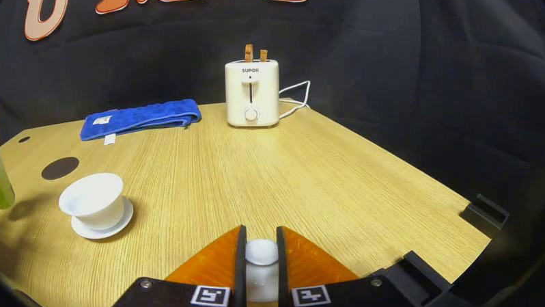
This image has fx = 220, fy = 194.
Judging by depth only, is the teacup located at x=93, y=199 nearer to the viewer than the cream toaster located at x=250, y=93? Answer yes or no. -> yes
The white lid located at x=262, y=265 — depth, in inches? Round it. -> Its depth is about 4 inches.
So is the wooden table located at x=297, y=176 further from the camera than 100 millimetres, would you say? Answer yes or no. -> yes
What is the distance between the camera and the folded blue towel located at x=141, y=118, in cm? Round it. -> About 50 centimetres.
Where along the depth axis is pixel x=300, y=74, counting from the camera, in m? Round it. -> Roughly 0.73 metres.
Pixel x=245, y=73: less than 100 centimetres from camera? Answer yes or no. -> yes
